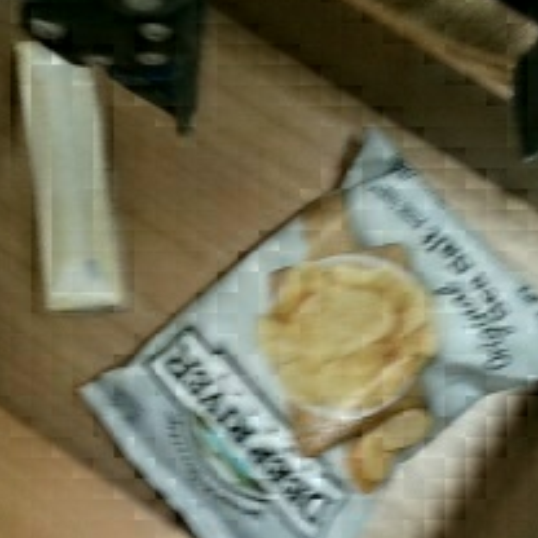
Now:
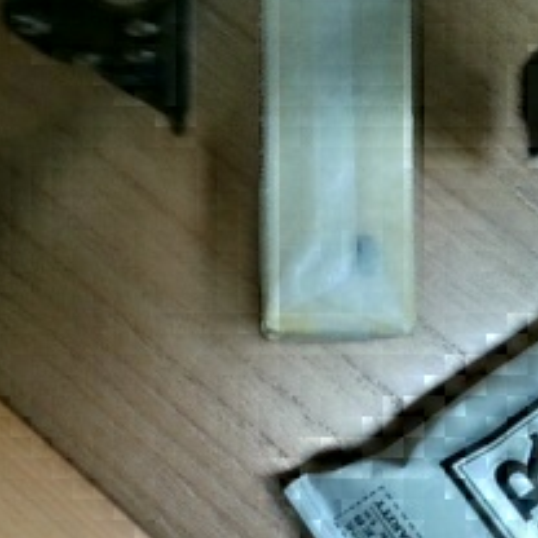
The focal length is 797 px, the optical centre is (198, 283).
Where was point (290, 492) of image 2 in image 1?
[82, 390]
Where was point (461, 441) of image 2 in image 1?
[152, 352]
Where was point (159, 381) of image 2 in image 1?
[15, 344]
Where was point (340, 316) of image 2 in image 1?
[84, 299]
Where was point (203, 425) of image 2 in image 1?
[40, 364]
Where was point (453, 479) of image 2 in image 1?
[150, 370]
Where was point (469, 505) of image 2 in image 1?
[157, 380]
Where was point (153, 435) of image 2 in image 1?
[15, 373]
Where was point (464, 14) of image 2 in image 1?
[154, 133]
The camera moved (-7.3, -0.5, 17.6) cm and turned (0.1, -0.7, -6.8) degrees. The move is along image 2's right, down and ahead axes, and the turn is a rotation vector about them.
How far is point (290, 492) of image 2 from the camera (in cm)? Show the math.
In image 1: (82, 390)
Lens distortion: small
Without the rotation = (82, 390) rotated by (-0.1, 0.7, 6.8) degrees = (80, 377)
Parallax in x = 80 - 290 = -210 px
Pixels from centre = 80 - 198 = -118 px
Depth = (focal length × move right - pixels from centre × move ahead) / parallax = (797 × (-7.3) - (-118) × 17.6) / (-210) = (-5818.1 - (-2076.8)) / (-210) = -3741.3 / (-210) = 17.8 cm
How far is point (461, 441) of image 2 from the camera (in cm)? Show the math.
In image 1: (152, 352)
Lens distortion: small
Without the rotation = (152, 352) rotated by (-0.1, 0.7, 6.8) degrees = (154, 348)
Parallax in x = 154 - 461 = -307 px
Pixels from centre = 154 - 198 = -44 px
Depth = (focal length × move right - pixels from centre × move ahead) / parallax = (797 × (-7.3) - (-44) × 17.6) / (-307) = (-5818.1 - (-774.4)) / (-307) = -5043.7 / (-307) = 16.4 cm
